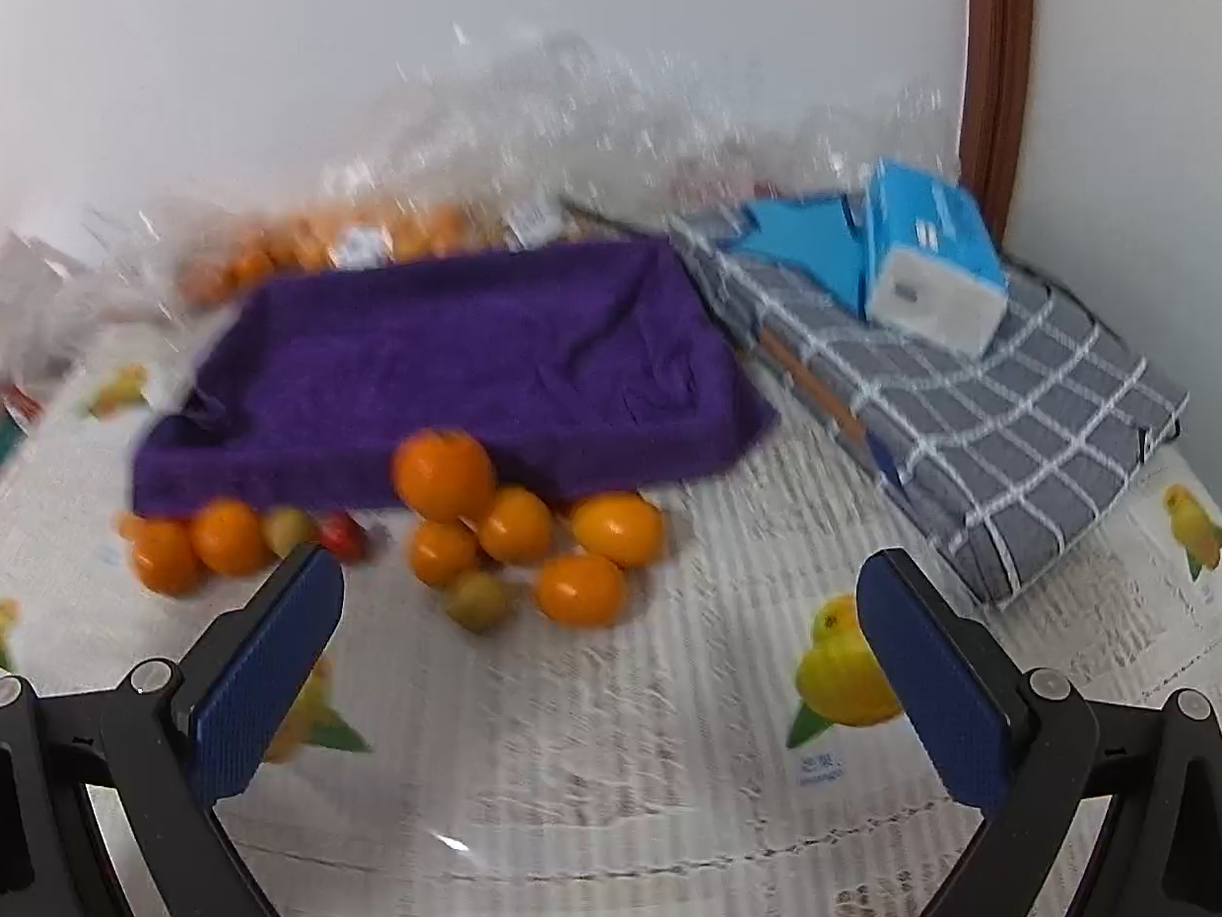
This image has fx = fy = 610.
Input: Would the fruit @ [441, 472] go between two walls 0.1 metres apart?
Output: yep
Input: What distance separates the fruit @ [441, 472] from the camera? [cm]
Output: approx. 24.2 centimetres
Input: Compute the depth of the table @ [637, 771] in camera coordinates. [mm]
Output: approx. 185 millimetres
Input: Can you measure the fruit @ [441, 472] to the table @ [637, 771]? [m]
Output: approx. 0.141 metres
